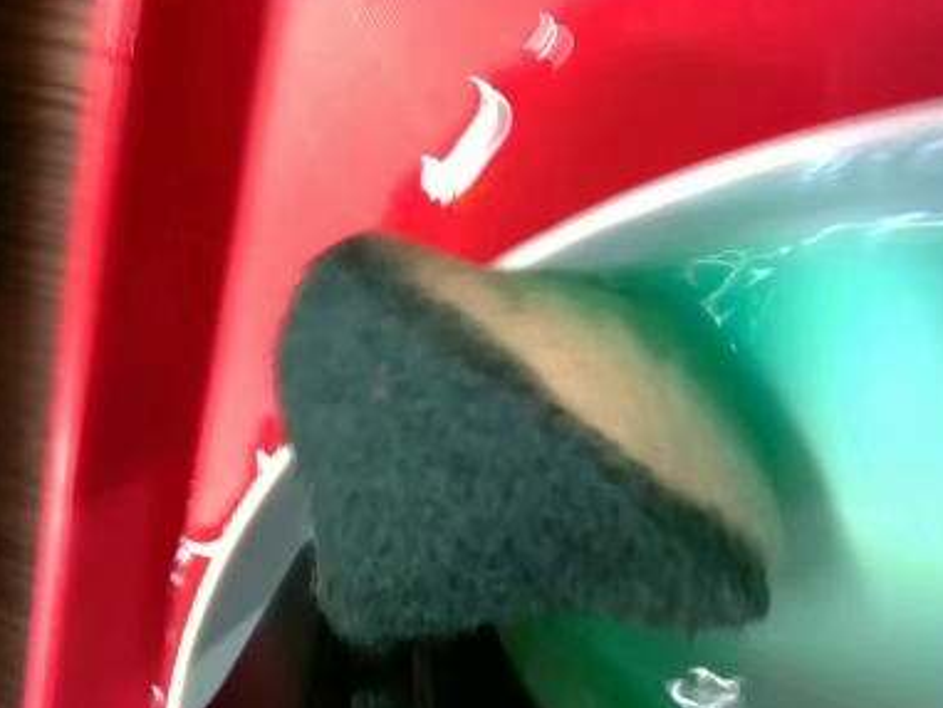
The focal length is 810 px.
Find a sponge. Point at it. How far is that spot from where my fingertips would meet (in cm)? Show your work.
Where the fingertips would meet: pixel (376, 580), depth ≈ 9.5 cm
Sponge: pixel (525, 471), depth ≈ 6.5 cm
Ahead = object depth − fingertip depth = 6.5 − 9.5 = -3.0 cm
Right of the fingertips ≈ 1.2 cm
Down from the fingertips ≈ -1.9 cm
Straight-line distance = √(ahead² + right² + down²) = √((-3.0)² + 1.2² + (-1.9)²) = 3.7 cm
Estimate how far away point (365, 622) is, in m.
0.071
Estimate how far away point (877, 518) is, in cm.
8.2
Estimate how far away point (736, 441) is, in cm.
7.7
